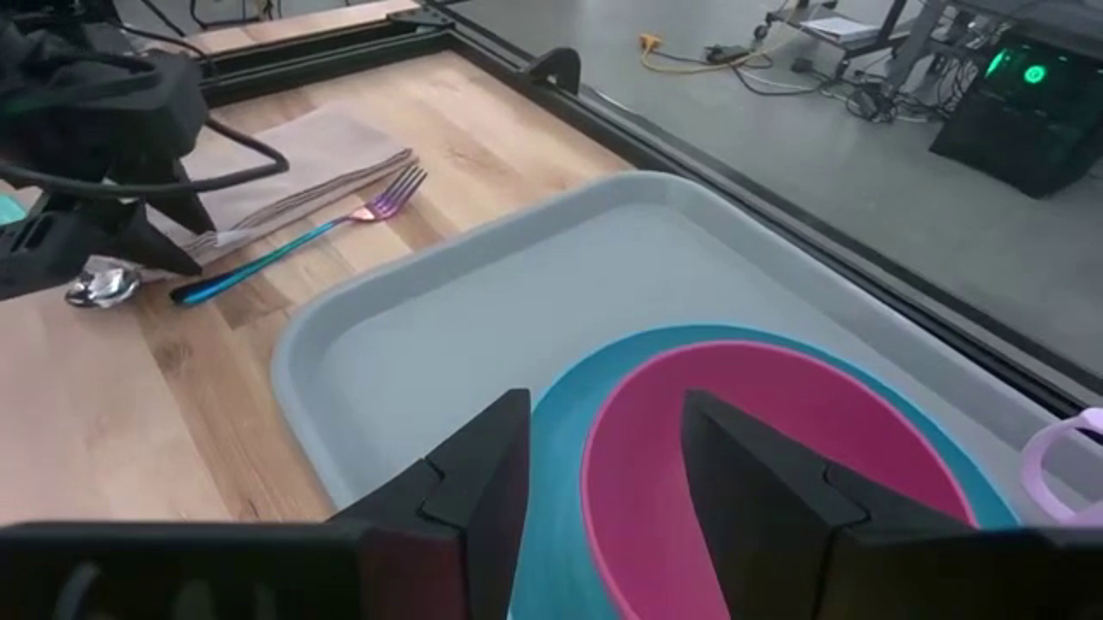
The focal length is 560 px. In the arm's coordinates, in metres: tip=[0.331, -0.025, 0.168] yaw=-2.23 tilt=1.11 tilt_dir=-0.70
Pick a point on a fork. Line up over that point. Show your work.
Fork: pixel (378, 210)
Going straight down, the gripper lands: below the picture
Gap right in the picture ≈ -0.136 m
Gap up in the picture ≈ 0.302 m
Picture right, in the arm's axes = (cos(yaw), sin(yaw)) = (cos(-2.23), sin(-2.23)) = (-0.612, -0.790)
Picture up, in the arm's axes = (-sin(yaw), cos(yaw)) = (0.790, -0.612)
Move = gap right * picture right + gap up * picture up = -0.136 * (-0.612, -0.790) + 0.302 * (0.790, -0.612) = (0.322, -0.077) m
Target = tip + move = (0.331, -0.025) + (0.322, -0.077) = (0.653, -0.102) m
Length of the move = sqrt(0.322^2 + (-0.077)^2) = 0.331 m
Lined up already (within 0.02 m)? 0.331 >= 0.02, so no
